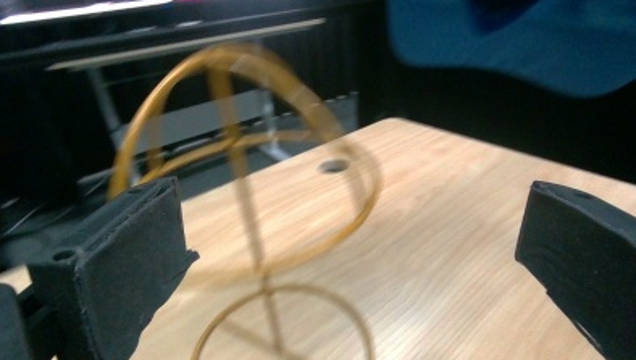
Q1. Depth order question: does the surface at (373, 29) come after the surface at (217, 173) going away from the camera? Write 1 for yes and 0 for no.
A1. 0

Q2. Depth reading at the surface at (412, 96)?
A2. 1.73 m.

Q3. Work out whether the surface at (2, 191) or the surface at (399, 259) is the more distant one.
A3. The surface at (2, 191).

Q4. From the surface at (399, 259), how far is the surface at (373, 29)?
A4. 1.34 m.

Q5. What's the camera's distance to the surface at (517, 293)?
A5. 0.35 m.

Q6. What distance separates the surface at (2, 191) from the surface at (412, 96)?
A6. 1.95 m.

